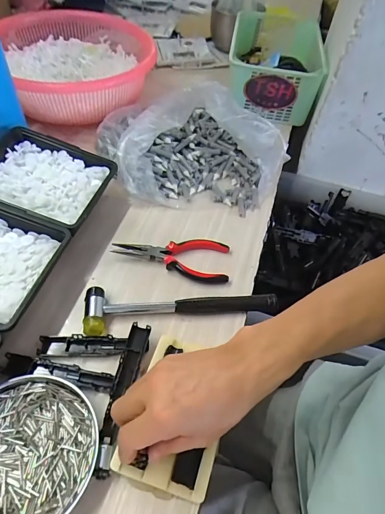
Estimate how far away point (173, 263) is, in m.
0.471
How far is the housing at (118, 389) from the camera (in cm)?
35.7
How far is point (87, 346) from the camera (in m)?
0.389
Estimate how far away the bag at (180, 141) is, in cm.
55.5
